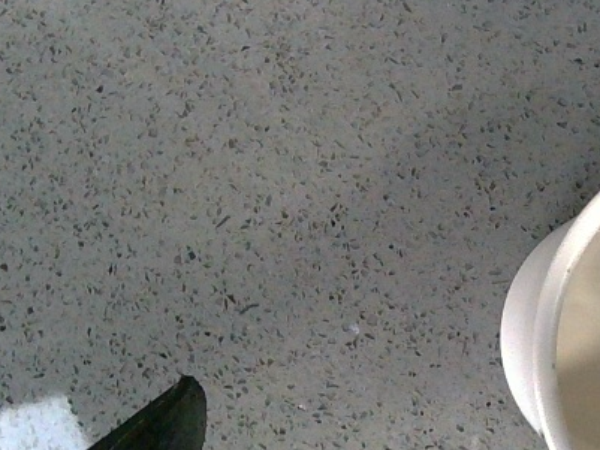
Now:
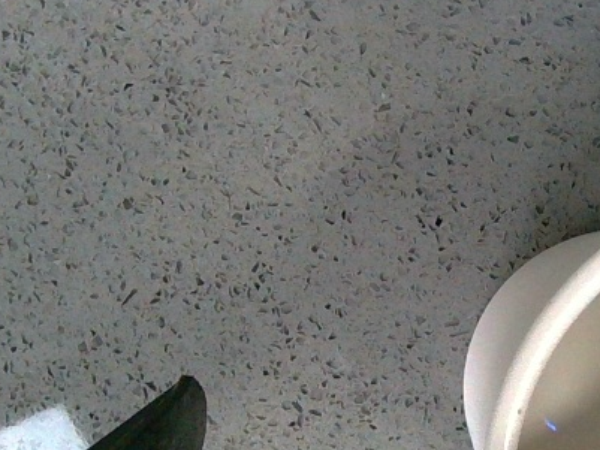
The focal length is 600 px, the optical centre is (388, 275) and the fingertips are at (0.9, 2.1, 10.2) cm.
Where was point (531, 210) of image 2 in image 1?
[572, 184]
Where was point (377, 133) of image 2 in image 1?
[449, 108]
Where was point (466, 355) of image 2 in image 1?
[504, 301]
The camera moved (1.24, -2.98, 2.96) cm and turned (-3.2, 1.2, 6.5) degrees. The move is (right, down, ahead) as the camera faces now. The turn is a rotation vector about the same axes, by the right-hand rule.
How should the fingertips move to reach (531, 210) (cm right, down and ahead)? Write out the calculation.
Same point in image 1: (572, 184)
Lens distortion: small
Without the rotation = (572, 184) rotated by (3.2, -1.2, -6.5) degrees = (547, 130)
Shift in y = 130 - 210 = -80 px
Pixels from centre = 130 - 275 = -145 px
Depth = (focal length × move down - pixels from centre × move ahead) / shift = (600 × (-2.98) - (-145) × 2.96) / (-80) = (-1788 - (-429.2)) / (-80) = -1358.8 / (-80) = 17.0 cm
Right of the camera = (x - centre x) × depth / focal length = (531 - 388) × 17.0 / 600 = 4.1 cm
Down from the camera = (y - centre y) × depth / focal length = (210 - 275) × 17.0 / 600 = -1.8 cm
Offset = (right, down, depth) - fingertips = (4.1, -1.8, 17.0) - (0.9, 2.1, 10.2) = (3.2, -3.9, 6.8) cm
Between the fingers? no
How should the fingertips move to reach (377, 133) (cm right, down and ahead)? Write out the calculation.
Same point in image 1: (449, 108)
Lens distortion: small
Without the rotation = (449, 108) rotated by (3.2, -1.2, -6.5) degrees = (416, 66)
Shift in y = 66 - 133 = -67 px
Pixels from centre = 66 - 275 = -209 px
Depth = (focal length × move down - pixels from centre × move ahead) / shift = (600 × (-2.98) - (-209) × 2.96) / (-67) = (-1788 - (-618.64)) / (-67) = -1169.36 / (-67) = 17.5 cm
Right of the camera = (x - centre x) × depth / focal length = (377 - 388) × 17.5 / 600 = -0.3 cm
Down from the camera = (y - centre y) × depth / focal length = (133 - 275) × 17.5 / 600 = -4.1 cm
Offset = (right, down, depth) - fingertips = (-0.3, -4.1, 17.5) - (0.9, 2.1, 10.2) = (-1.2, -6.2, 7.3) cm
Between the fingers? no
